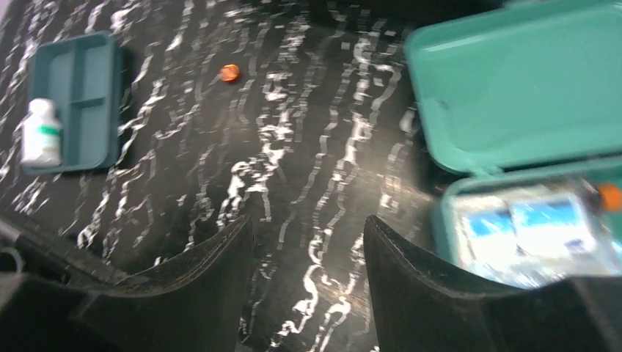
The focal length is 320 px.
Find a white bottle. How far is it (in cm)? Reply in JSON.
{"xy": [42, 127], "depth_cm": 48.0}
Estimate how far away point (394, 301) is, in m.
0.093
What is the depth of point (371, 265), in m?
0.129
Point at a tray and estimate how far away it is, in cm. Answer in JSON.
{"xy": [76, 62], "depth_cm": 51.3}
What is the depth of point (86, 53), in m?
0.525
